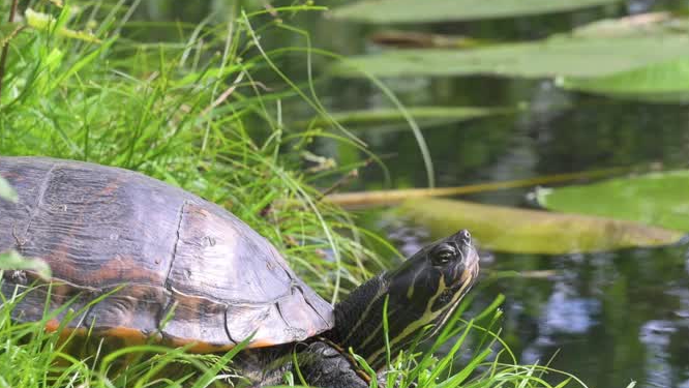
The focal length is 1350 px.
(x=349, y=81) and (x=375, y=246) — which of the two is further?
(x=349, y=81)

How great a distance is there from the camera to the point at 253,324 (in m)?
1.58

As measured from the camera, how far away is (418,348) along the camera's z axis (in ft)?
6.82

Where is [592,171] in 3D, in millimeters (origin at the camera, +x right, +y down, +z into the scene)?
(527, -48, 2855)

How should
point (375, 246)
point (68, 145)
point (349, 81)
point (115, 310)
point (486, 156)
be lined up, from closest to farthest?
point (115, 310), point (68, 145), point (375, 246), point (486, 156), point (349, 81)

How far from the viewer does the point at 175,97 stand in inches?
90.8

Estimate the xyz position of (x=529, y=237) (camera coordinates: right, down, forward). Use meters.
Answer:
(0.34, 0.08, 2.49)

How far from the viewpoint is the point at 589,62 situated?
360cm

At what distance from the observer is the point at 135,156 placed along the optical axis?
6.84 feet

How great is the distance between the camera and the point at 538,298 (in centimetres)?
224

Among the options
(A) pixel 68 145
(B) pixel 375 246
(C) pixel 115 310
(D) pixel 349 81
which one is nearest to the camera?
(C) pixel 115 310

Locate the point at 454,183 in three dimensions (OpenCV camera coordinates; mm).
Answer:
(233, -22, 2856)

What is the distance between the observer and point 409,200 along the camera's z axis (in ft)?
8.99

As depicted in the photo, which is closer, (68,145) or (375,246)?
(68,145)

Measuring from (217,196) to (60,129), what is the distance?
0.96 feet

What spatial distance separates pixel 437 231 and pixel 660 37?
1613 mm

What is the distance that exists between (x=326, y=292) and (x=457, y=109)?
1.39 m

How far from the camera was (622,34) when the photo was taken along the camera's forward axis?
3961 mm

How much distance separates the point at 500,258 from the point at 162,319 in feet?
3.24

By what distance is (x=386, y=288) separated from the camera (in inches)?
65.6

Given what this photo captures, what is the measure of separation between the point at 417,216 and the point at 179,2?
7.68ft

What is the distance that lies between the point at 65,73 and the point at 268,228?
40 cm

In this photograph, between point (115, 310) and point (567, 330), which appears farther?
point (567, 330)
